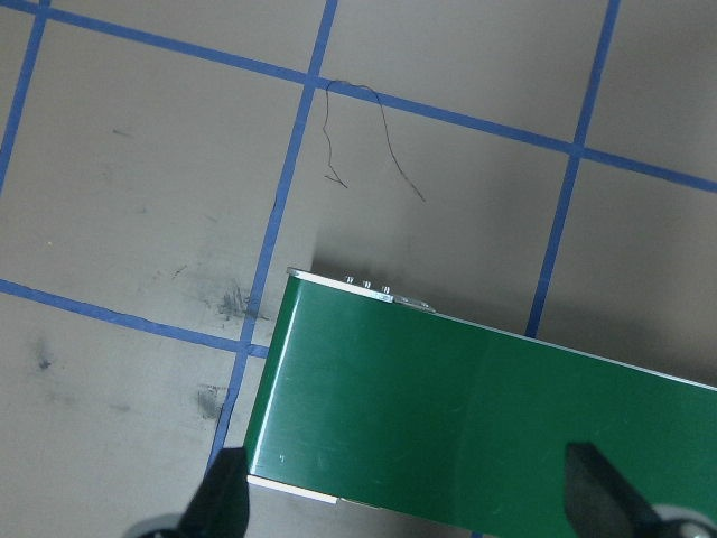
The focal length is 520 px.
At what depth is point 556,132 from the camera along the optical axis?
0.460 m

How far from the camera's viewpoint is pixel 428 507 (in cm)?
38.9

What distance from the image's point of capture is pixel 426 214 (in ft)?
1.501

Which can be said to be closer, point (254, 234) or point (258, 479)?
point (258, 479)

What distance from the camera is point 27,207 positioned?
1.475ft

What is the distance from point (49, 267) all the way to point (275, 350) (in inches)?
8.88

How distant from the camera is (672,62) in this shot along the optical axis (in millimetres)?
462

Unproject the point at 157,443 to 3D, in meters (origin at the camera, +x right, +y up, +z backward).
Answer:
(-0.182, -0.156, -0.454)

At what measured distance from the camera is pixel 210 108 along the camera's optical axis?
1.485ft

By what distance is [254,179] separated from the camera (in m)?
0.454

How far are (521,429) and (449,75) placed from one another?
0.302m

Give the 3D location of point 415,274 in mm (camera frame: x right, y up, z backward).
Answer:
(44, -7, -458)

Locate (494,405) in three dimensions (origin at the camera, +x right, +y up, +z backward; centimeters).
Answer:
(9.8, -10.5, -39.0)

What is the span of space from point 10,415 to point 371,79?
0.432m

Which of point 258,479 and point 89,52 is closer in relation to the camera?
point 258,479

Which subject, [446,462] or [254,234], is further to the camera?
[254,234]

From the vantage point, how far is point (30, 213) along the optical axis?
0.450m

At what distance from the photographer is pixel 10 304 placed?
1.475ft

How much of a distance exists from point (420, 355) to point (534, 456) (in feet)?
0.380

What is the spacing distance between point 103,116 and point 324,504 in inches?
15.42

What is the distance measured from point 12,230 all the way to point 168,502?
0.274 m
